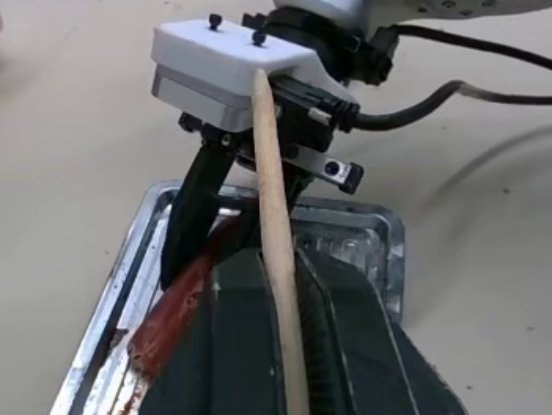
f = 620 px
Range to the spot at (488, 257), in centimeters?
31.1 centimetres
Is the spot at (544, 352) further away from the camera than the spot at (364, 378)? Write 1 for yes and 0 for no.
1
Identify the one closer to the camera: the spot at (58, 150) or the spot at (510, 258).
The spot at (510, 258)
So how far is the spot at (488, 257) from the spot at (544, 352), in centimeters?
5.5 centimetres
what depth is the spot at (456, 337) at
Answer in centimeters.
27.9 centimetres
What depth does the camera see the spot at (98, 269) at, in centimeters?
30.9 centimetres
